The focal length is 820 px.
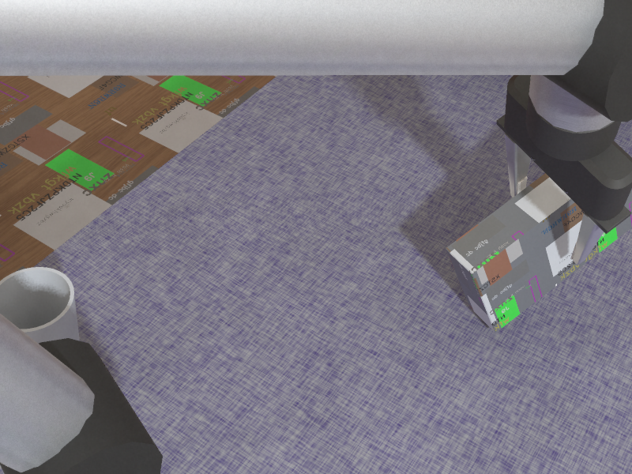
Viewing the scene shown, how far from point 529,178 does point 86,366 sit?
0.577 meters

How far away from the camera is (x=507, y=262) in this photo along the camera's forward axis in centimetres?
67.5

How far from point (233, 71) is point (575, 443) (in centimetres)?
49.0

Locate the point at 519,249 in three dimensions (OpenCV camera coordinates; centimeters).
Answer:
(16.8, 1.0, 67.2)

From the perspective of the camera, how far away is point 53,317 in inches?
27.04

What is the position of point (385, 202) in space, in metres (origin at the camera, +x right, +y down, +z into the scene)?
(0.073, -0.036, 0.860)

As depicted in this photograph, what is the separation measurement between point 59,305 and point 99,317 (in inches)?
2.75

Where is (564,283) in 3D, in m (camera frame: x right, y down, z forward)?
(0.240, 0.045, 0.789)

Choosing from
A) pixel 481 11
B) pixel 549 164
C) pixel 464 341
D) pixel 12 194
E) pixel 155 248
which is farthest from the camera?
pixel 12 194

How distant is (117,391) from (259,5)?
27.0cm

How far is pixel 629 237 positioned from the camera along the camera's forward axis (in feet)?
2.741

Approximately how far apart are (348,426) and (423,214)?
10.52 inches

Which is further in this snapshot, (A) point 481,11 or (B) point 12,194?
(B) point 12,194

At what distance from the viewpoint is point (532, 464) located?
2.140 ft

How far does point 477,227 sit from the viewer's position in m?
0.685

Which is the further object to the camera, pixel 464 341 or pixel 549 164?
pixel 464 341

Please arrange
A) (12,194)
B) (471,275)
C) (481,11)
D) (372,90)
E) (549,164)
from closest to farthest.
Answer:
(481,11) → (549,164) → (471,275) → (372,90) → (12,194)

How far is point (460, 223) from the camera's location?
84.1cm

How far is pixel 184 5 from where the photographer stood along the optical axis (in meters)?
0.274

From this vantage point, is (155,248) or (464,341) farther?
(155,248)

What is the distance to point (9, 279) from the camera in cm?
64.6

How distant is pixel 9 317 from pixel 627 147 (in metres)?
0.688

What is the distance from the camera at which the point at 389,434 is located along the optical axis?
26.26 inches
